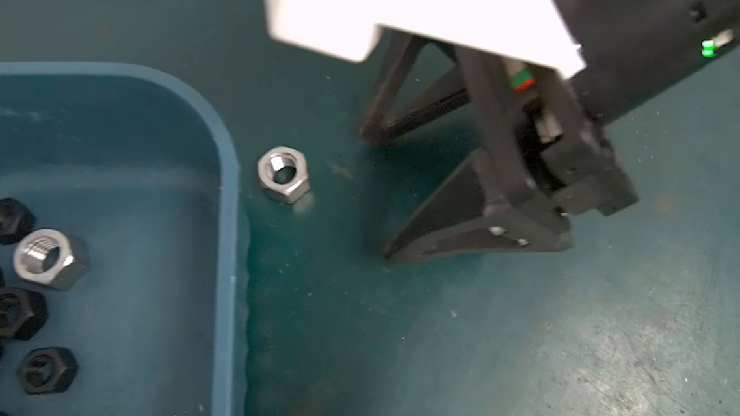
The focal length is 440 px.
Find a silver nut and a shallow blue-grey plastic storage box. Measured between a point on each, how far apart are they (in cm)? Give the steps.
Silver nut: at (51, 257), depth ≈ 20.1 cm
Shallow blue-grey plastic storage box: at (103, 143), depth ≈ 19.8 cm
Gap across the image ≈ 5.5 cm
Depth gap = 20.1 - 19.8 = 0.3 cm
Total distance = sqrt(gap across the image^2 + depth gap^2) = sqrt(5.5^2 + 0.3^2) = 5.5 cm
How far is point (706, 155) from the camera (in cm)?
24.6
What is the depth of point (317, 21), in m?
0.095
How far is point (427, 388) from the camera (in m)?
0.202
